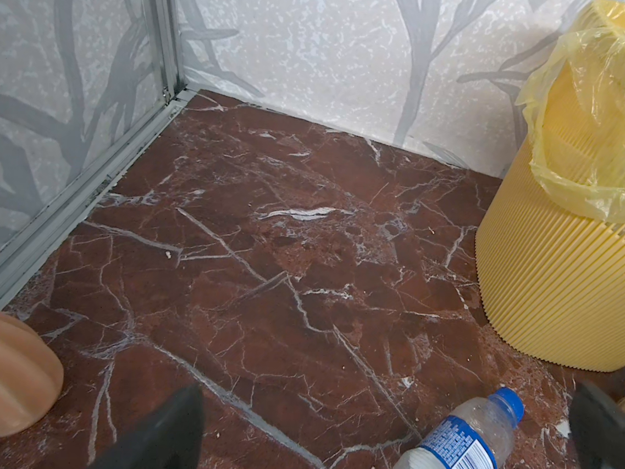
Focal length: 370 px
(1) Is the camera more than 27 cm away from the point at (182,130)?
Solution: yes
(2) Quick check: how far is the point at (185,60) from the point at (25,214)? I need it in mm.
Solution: 304 mm
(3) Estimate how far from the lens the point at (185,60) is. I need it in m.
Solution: 0.635 m
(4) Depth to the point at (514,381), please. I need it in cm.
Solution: 38.5 cm
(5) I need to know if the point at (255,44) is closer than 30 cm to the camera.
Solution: no
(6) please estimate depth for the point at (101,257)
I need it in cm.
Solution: 42.8 cm
